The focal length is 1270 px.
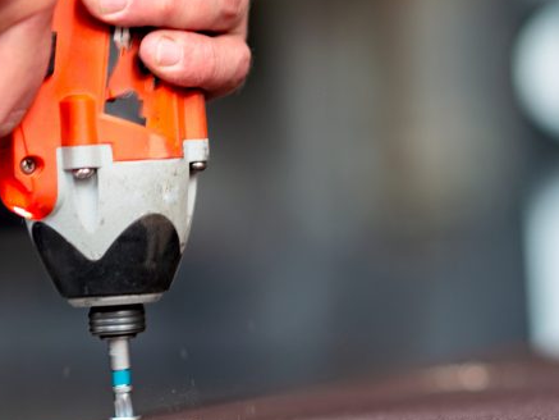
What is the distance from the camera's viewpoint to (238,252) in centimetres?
789

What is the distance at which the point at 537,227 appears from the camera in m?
5.40

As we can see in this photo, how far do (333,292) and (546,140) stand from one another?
2282 mm

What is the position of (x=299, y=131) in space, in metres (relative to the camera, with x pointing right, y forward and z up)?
(0.12, 7.77, 0.48)

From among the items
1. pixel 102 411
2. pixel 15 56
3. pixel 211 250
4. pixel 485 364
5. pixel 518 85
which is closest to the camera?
pixel 15 56

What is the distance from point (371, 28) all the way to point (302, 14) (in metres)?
0.62

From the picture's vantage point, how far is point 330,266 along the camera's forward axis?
750 centimetres

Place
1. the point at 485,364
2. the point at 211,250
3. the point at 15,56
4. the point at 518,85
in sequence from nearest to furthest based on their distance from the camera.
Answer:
the point at 15,56, the point at 485,364, the point at 518,85, the point at 211,250

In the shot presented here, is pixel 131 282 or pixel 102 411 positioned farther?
pixel 102 411

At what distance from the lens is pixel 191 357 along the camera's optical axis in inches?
260

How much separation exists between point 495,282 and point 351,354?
0.80 metres

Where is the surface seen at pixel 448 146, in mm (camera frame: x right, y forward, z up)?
(869, 6680, 330)

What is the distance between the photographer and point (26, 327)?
806 centimetres

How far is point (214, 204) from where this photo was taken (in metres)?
7.92

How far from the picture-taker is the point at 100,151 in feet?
3.36

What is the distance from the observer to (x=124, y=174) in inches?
40.8

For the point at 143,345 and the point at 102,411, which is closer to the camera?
the point at 102,411

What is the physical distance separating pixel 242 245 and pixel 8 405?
110 inches

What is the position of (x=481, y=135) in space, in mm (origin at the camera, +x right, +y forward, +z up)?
(996, 6404, 372)

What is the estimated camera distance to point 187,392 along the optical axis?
4.63ft

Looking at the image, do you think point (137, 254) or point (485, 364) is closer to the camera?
point (137, 254)

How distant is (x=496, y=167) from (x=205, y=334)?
7.01 ft

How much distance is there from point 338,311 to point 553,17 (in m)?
2.63
